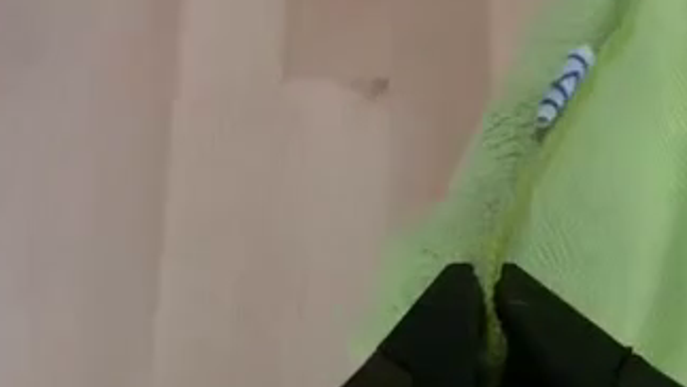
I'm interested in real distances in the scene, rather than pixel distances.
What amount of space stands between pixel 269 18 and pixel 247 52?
0.065 feet

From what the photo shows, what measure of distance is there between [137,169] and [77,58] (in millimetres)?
63

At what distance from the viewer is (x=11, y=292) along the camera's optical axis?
292mm

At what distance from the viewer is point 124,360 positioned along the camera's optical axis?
279mm

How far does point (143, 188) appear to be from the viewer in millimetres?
301

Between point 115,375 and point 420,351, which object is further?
point 115,375

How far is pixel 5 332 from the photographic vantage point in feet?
0.942

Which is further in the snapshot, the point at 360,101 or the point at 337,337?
the point at 360,101

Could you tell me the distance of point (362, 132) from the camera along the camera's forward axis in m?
0.300

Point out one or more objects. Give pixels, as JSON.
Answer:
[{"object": "green towel", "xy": [526, 254]}]

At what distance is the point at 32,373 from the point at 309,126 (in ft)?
0.478

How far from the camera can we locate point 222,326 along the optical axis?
27.9cm

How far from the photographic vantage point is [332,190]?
293 millimetres

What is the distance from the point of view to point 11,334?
286 mm

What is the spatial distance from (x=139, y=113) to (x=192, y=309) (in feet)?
0.299

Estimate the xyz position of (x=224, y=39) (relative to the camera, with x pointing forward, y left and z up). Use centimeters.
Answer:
(32.1, 5.3, 7.1)

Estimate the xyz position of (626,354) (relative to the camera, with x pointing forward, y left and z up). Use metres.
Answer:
(0.072, -0.031, -0.018)
